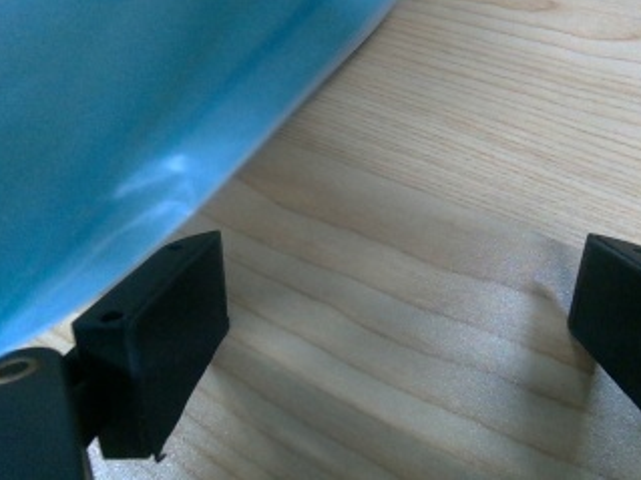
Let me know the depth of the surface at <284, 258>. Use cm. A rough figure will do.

Maybe 11 centimetres.

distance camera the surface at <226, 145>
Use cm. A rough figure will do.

Maybe 13 centimetres.

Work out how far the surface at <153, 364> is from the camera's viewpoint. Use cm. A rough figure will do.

Depth: 7 centimetres.

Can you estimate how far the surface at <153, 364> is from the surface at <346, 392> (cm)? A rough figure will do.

It's about 4 centimetres.

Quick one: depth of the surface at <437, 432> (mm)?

Its depth is about 89 millimetres.

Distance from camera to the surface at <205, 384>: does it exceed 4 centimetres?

Yes

